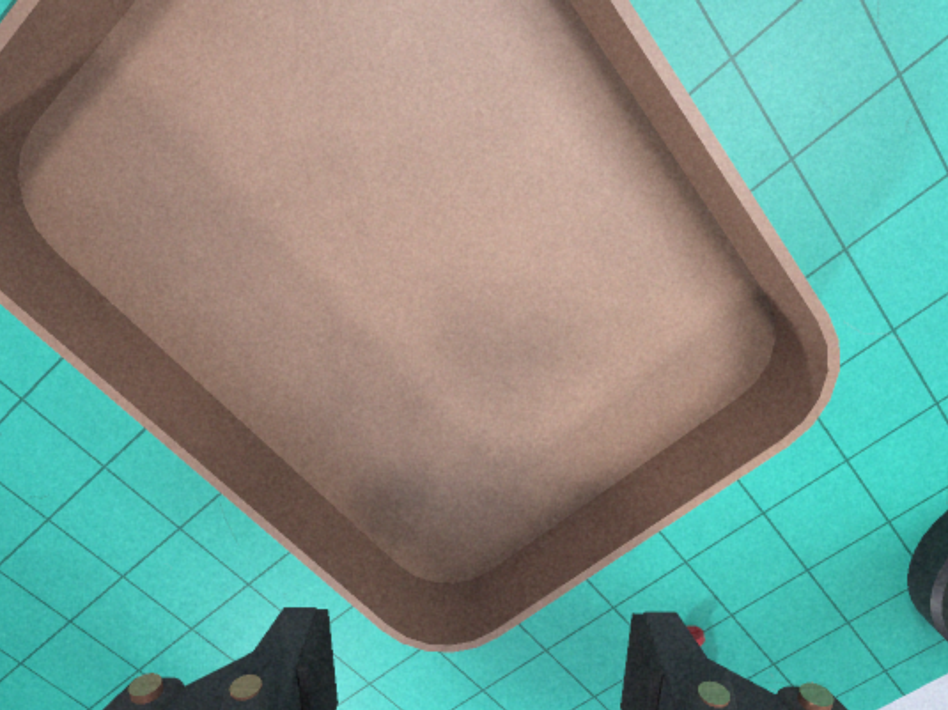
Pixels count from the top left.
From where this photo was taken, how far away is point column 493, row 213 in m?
About 0.24 m
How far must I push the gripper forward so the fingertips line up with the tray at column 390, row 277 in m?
About 0.15 m
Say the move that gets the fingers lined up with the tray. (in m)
0.04 m to the left / 0.04 m up
